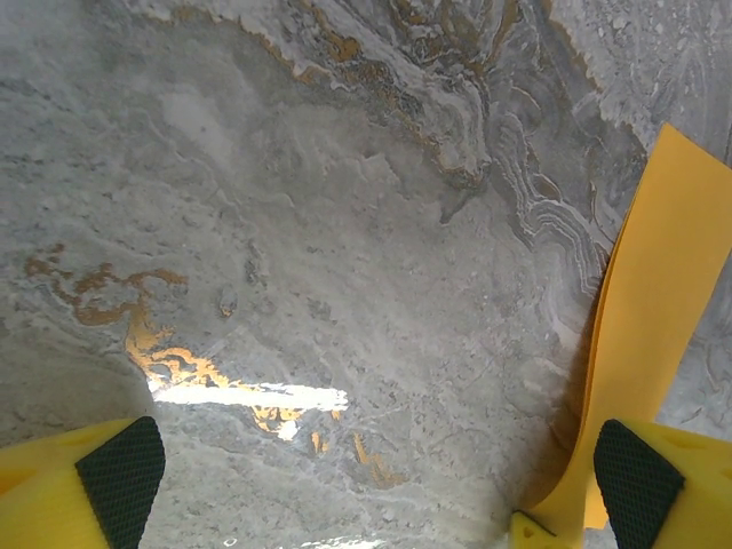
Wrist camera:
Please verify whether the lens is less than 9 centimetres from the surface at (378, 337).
no
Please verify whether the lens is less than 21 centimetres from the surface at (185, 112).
yes
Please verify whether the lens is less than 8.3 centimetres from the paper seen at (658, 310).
no
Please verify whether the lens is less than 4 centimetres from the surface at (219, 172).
no
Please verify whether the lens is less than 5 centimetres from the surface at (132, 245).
no
